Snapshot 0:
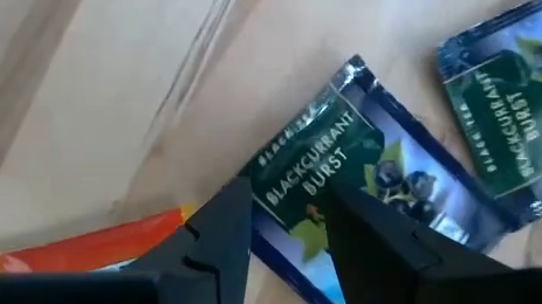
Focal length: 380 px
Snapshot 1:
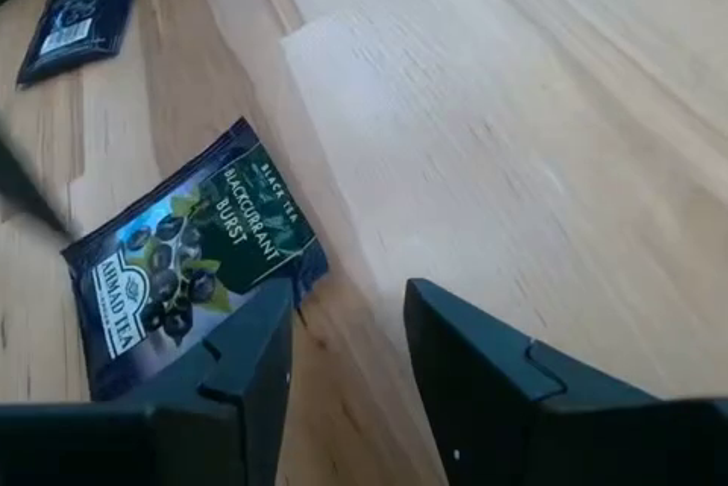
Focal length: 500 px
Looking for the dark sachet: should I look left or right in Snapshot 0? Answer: right
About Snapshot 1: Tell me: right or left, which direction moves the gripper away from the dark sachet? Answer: right
